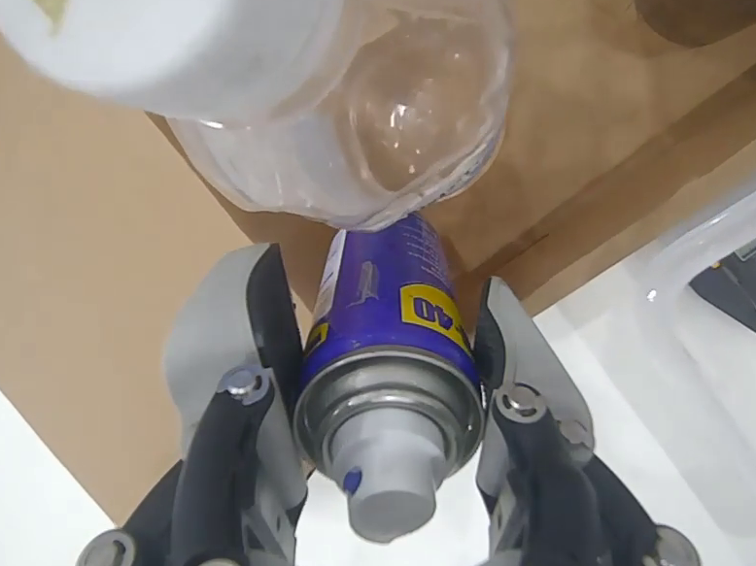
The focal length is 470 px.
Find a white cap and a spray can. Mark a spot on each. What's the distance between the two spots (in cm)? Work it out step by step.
White cap: at (391, 466), depth: about 9.3 cm
Spray can: at (387, 416), depth: about 9.9 cm
Gap in the image plane: about 0.8 cm
Depth gap = 9.9 - 9.3 = 0.6 cm
Distance = sqrt(gap in the image plane^2 + depth gap^2) = sqrt(0.8^2 + 0.6^2) = 1.0 cm
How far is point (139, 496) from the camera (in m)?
0.300
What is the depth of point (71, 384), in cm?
28.0
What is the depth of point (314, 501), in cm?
28.1
